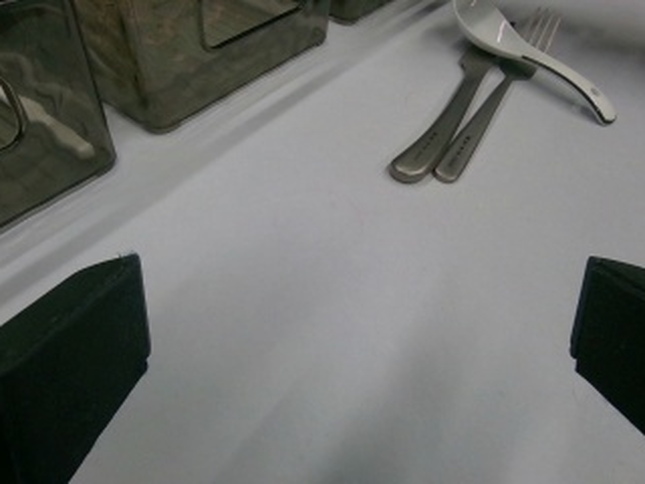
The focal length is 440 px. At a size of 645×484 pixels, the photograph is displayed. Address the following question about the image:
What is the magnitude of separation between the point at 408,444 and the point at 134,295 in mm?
102

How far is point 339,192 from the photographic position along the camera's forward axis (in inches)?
8.26

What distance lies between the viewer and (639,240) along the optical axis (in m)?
0.210

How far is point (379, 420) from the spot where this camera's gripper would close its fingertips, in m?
0.060

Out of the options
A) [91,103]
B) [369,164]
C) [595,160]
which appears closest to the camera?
[91,103]

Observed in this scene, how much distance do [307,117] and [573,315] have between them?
0.537 feet

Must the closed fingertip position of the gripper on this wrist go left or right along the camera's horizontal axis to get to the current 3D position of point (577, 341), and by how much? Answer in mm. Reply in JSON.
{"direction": "right", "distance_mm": 39}

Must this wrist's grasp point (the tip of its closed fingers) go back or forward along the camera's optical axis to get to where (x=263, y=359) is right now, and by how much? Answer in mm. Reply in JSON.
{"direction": "forward", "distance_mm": 39}

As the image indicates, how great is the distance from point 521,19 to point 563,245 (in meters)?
0.250

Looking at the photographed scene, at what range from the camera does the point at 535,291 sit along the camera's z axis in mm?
184

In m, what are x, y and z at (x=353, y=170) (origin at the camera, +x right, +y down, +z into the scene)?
(0.016, -0.036, 0.221)

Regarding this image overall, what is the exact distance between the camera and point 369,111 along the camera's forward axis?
0.839ft

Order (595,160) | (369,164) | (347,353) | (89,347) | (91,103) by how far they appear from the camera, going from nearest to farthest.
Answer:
(89,347) < (347,353) < (91,103) < (369,164) < (595,160)

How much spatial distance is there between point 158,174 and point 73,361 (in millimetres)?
154

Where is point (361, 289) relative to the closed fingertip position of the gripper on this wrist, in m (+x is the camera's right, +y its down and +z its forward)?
(0.007, 0.011, 0.062)

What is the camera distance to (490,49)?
0.293m

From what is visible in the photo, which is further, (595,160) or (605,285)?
(595,160)

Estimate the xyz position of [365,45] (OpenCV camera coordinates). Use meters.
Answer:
(0.030, -0.138, 0.307)

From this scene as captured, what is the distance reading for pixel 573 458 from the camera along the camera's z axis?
5.59 inches

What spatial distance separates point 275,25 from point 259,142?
0.072 meters

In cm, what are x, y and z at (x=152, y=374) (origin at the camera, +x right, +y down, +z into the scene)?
(-5.7, 4.4, 14.4)

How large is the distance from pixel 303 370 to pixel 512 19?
35.0 cm

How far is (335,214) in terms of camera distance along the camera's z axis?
20.0 cm

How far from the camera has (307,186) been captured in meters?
0.210

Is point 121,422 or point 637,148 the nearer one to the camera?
point 121,422

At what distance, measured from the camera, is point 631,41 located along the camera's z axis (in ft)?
1.171
